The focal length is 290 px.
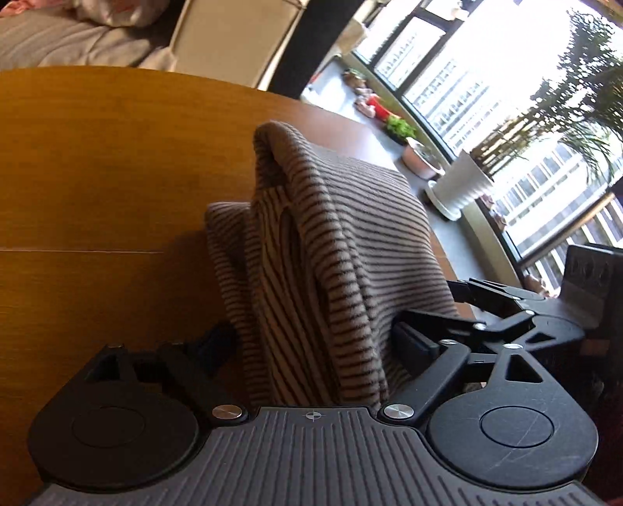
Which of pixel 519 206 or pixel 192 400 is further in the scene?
pixel 519 206

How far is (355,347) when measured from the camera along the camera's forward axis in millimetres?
111

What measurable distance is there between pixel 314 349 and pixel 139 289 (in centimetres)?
10.6

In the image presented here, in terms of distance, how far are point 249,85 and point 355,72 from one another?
2.82m

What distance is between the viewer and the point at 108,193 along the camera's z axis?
161mm

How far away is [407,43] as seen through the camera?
7.841ft

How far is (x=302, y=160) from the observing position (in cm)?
11.1

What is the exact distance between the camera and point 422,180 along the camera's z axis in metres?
1.98

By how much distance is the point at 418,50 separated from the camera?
7.545 feet

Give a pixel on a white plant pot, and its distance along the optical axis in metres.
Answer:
[460,187], 1.633 metres

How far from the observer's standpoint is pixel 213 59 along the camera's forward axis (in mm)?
508

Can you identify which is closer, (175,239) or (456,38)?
(175,239)

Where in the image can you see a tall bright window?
(486, 78)

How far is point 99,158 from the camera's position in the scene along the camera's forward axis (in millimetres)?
170

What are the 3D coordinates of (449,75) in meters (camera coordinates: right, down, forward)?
(1.269, -1.670, 2.068)

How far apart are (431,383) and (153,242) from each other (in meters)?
0.17

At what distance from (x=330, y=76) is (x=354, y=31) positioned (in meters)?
1.43

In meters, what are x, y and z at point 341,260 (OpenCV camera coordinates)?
(0.011, 0.001, 0.112)

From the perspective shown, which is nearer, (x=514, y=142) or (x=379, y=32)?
(x=514, y=142)
